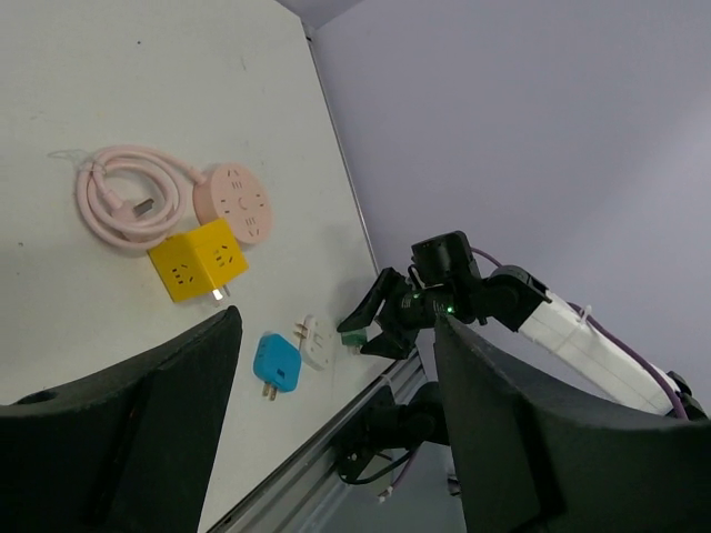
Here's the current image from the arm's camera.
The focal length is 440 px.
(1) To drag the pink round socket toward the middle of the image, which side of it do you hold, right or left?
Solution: right
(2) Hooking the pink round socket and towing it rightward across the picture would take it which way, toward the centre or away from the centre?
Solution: toward the centre
